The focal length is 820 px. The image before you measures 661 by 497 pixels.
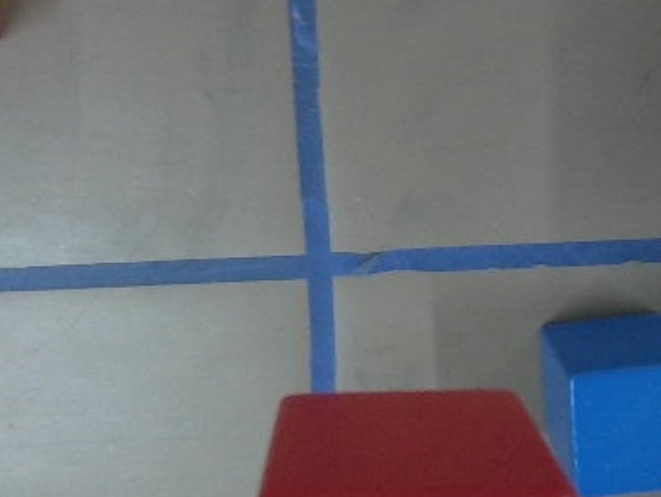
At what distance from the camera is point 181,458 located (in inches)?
13.51

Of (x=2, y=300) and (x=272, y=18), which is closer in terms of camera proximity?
(x=272, y=18)

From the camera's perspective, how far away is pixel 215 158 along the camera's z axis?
1.020 feet

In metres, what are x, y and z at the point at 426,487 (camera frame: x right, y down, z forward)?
(0.015, 0.038, 0.132)

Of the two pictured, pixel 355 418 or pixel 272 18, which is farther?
pixel 272 18

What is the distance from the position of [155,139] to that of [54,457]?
0.464ft

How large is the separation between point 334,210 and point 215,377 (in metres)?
0.08

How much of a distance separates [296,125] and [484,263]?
8.9 cm

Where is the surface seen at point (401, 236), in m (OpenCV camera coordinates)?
(0.027, -0.004, 0.316)

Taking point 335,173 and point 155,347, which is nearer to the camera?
point 335,173

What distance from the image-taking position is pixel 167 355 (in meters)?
0.33

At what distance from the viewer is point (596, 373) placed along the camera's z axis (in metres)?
0.28

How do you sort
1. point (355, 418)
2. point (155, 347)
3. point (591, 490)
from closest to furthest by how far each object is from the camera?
1. point (355, 418)
2. point (591, 490)
3. point (155, 347)

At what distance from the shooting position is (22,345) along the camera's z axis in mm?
333

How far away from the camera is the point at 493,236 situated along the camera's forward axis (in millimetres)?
315

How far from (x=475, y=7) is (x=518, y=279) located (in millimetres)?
103

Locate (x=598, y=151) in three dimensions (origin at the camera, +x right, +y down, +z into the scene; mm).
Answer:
(99, -36, 305)

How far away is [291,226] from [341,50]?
0.07 meters

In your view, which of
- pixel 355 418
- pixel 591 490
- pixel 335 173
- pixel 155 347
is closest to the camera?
pixel 355 418

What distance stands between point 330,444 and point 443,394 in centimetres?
3.4

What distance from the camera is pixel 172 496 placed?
1.141 feet

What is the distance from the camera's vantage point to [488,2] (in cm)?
29.3

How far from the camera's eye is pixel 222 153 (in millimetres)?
310
